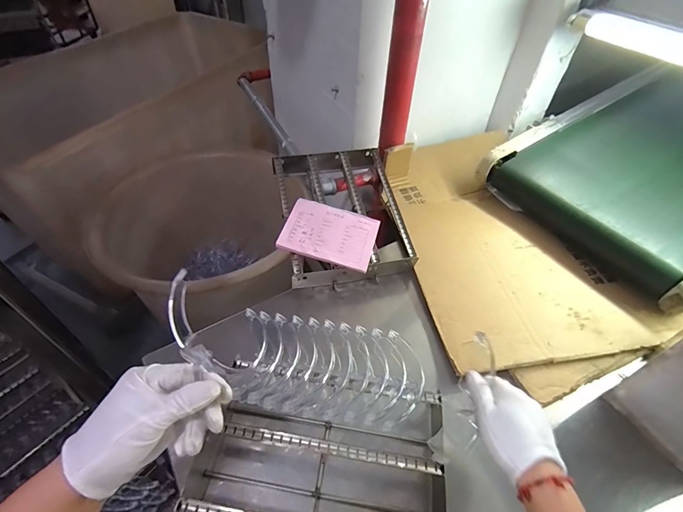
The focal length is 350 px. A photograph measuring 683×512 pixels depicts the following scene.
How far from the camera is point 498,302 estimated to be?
0.662 m

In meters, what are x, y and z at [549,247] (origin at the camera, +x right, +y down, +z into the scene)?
(0.451, -0.017, 0.762)

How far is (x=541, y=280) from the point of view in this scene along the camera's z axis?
0.702 metres

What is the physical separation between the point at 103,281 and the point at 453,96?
1725mm

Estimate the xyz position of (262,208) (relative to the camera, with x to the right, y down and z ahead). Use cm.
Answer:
(-34.5, -20.6, 152.4)

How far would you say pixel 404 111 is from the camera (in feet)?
2.526

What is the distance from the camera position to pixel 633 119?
0.895 meters

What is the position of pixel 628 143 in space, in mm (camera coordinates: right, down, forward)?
(693, -272, 848)

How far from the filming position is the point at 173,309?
37.8 centimetres

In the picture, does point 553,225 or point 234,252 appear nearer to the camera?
point 553,225

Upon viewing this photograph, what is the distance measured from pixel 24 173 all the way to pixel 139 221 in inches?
13.20

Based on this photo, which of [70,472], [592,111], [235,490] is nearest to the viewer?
[70,472]

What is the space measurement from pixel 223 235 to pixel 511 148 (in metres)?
1.123

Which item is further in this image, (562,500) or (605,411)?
(605,411)

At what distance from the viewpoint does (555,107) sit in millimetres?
1000

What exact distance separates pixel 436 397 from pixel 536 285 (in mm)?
350

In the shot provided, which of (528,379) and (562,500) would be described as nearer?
(562,500)

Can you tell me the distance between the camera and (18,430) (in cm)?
64.6

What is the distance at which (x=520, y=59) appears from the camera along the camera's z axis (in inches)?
35.79

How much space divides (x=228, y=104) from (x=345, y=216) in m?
1.044

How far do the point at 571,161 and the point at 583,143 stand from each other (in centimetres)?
8.6

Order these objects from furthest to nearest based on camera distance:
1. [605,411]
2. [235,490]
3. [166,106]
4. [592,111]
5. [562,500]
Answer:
1. [166,106]
2. [592,111]
3. [605,411]
4. [235,490]
5. [562,500]

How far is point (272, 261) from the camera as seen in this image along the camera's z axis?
2.946 feet
